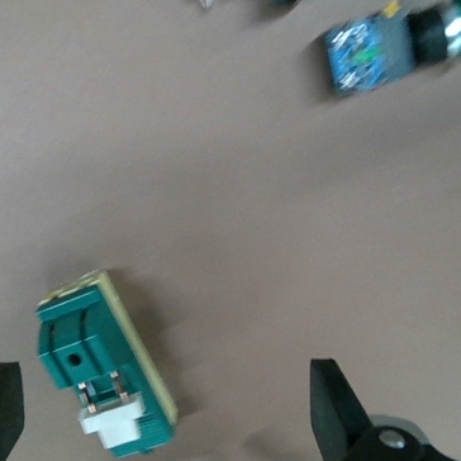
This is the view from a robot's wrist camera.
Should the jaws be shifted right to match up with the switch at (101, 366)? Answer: Nope.
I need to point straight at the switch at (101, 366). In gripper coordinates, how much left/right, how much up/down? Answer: Left: 4.6 centimeters; down: 5.9 centimeters.
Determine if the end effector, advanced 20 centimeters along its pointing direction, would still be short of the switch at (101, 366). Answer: Nope.
